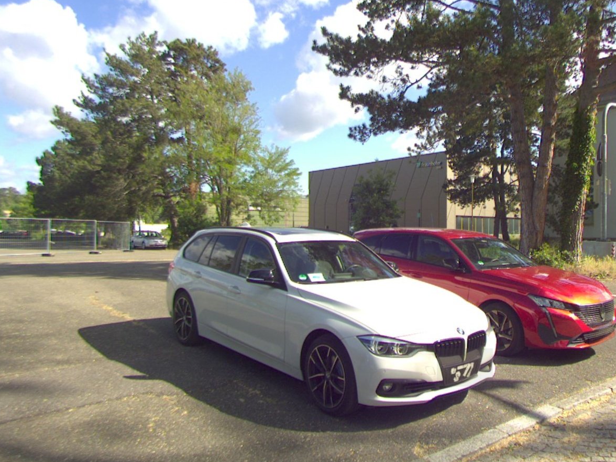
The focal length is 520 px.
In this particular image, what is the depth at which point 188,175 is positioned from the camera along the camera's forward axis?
4353 cm

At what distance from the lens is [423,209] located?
5881 centimetres

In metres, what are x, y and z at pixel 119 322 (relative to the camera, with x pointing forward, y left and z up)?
(7.89, 2.68, -1.26)

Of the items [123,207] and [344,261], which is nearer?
[344,261]

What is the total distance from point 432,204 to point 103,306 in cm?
5175

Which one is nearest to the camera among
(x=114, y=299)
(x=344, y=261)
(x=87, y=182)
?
(x=344, y=261)

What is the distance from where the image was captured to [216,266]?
20.0 feet

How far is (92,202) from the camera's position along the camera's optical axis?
137 feet

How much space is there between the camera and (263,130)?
48482 mm

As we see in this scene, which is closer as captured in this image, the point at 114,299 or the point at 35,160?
the point at 114,299

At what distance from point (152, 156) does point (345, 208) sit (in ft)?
111

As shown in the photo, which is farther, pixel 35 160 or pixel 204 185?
pixel 35 160

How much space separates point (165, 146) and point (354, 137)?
3082 centimetres

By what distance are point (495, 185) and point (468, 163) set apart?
3.21 meters

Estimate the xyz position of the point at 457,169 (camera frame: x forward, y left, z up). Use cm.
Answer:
(4862, -1434, 571)

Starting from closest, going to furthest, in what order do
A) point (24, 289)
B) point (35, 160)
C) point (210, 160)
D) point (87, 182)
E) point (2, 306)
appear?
point (2, 306) < point (24, 289) < point (210, 160) < point (87, 182) < point (35, 160)

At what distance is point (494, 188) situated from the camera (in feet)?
131

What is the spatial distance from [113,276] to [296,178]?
105 ft

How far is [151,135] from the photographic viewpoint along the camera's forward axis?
44.9m

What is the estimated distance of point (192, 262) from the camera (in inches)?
269

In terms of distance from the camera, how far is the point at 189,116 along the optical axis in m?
42.0

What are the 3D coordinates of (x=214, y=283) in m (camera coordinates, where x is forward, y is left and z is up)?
(5.99, 1.03, -0.56)

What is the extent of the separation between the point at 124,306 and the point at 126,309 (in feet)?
0.91
